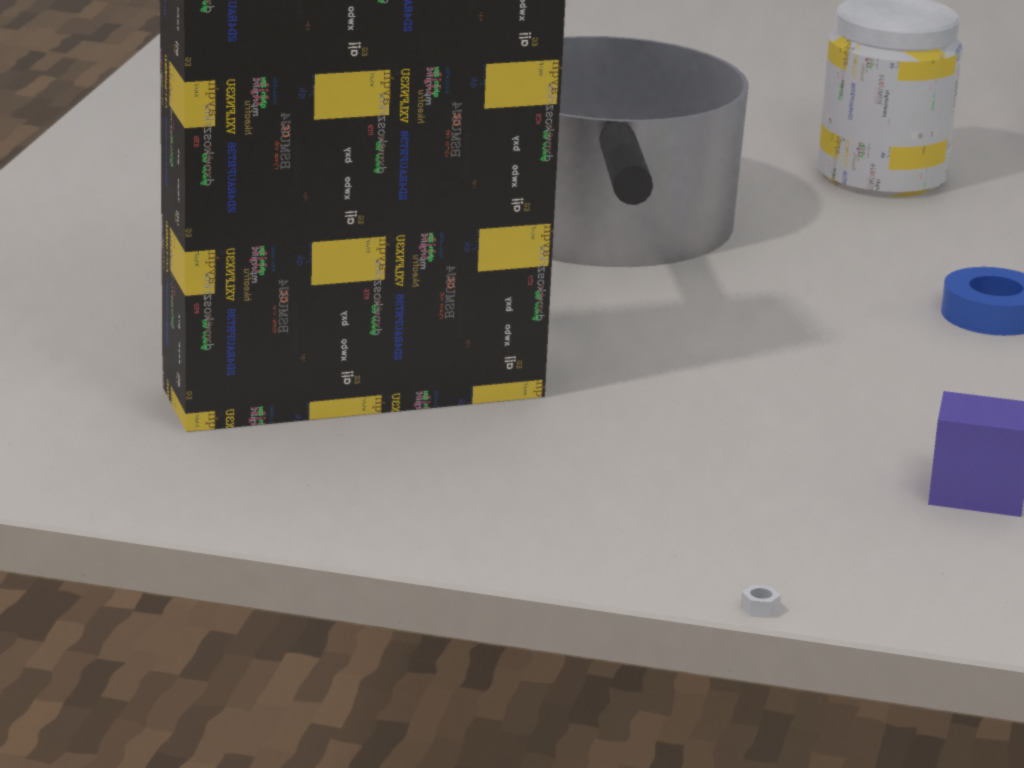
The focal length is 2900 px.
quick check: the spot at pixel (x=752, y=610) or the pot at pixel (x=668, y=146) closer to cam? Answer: The spot at pixel (x=752, y=610)
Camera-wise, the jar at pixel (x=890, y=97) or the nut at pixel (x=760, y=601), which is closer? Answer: The nut
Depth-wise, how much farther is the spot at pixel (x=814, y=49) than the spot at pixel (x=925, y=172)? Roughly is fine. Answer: Around 0.3 metres
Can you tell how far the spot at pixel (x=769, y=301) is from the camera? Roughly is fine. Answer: Around 1.7 metres
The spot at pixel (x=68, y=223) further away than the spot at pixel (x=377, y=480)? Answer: Yes
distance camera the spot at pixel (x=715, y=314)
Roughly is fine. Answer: Around 1.7 metres
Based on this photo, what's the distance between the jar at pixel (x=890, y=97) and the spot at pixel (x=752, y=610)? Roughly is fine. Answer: Around 0.6 metres
